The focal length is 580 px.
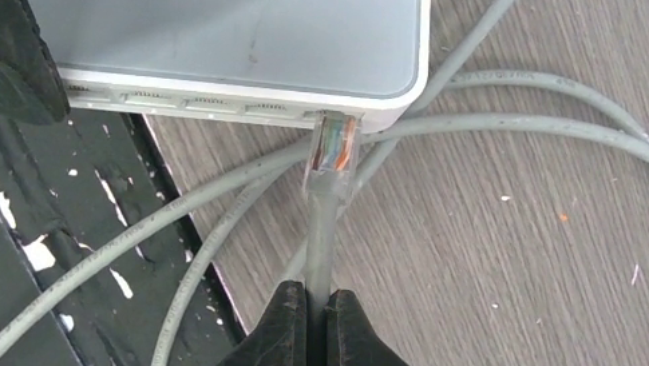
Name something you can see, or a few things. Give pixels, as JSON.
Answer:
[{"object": "grey cable", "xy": [574, 135]}]

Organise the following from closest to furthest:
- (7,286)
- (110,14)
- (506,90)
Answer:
(110,14)
(7,286)
(506,90)

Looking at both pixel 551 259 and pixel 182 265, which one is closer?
pixel 182 265

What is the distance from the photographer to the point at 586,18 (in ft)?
0.825

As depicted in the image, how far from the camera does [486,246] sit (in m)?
0.256

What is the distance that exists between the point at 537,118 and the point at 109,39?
18.5 centimetres

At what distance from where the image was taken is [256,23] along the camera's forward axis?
0.446ft

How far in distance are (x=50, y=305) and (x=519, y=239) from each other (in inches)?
7.93

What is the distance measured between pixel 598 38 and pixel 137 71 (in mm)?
206

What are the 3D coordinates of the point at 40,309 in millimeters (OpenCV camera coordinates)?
(-113, 51, 228)

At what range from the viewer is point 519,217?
25.7cm

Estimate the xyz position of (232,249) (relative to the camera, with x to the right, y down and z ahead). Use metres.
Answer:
(-0.038, 0.028, 0.242)

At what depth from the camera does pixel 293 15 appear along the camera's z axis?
0.452ft

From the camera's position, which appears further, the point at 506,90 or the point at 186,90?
the point at 506,90

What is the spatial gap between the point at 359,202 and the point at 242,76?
0.123 m

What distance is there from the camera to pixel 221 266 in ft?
0.792

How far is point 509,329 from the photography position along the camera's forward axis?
0.262m

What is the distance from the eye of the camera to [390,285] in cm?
25.2
